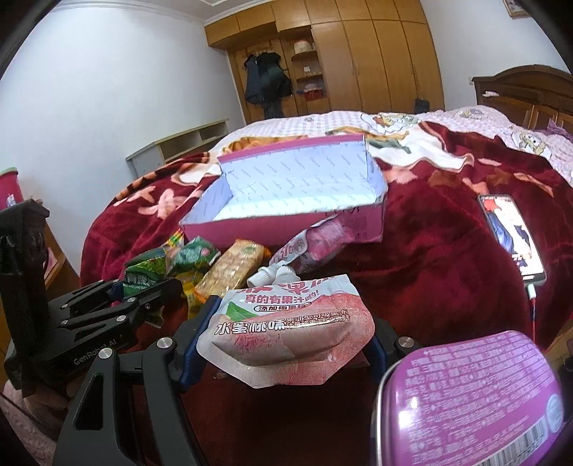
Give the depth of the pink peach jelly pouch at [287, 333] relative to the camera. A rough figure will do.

About 8 centimetres from the camera.

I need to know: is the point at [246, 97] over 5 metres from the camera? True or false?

false

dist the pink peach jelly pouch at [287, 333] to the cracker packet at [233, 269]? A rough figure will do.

It comes to 14 centimetres.

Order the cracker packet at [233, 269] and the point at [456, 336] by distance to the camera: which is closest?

The point at [456, 336] is closer to the camera.

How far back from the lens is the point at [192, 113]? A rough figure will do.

That's 204 centimetres.

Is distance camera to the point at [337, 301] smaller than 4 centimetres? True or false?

false

